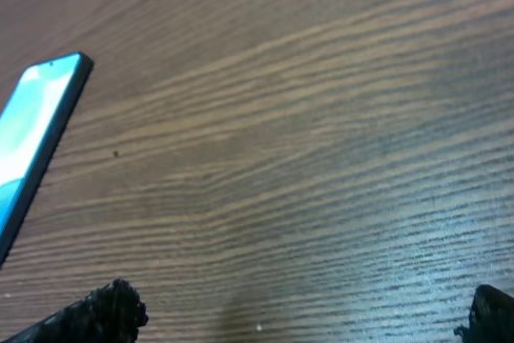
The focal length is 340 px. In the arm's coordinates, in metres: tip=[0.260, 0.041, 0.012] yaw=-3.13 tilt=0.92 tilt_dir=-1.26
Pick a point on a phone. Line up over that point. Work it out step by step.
Phone: at (14, 156)
Where the gripper would land: (332, 307)
Error right in the picture ~ -0.219 m
Error up in the picture ~ 0.098 m
Picture right, in the arm's axes = (cos(yaw), sin(yaw)) = (cos(-3.13), sin(-3.13)) = (-1.000, -0.012)
Picture up, in the arm's axes = (-sin(yaw), cos(yaw)) = (0.012, -1.000)
Move = error right * picture right + error up * picture up = -0.219 * (-1.000, -0.012) + 0.098 * (0.012, -1.000) = (0.220, -0.095) m
New position = tip + move = (0.260, 0.041) + (0.220, -0.095) = (0.480, -0.054) m
Length of the move = sqrt(0.220**2 + (-0.095)**2) = 0.240 m
Already lined up (within 0.02 m)? 0.240 >= 0.02, so no
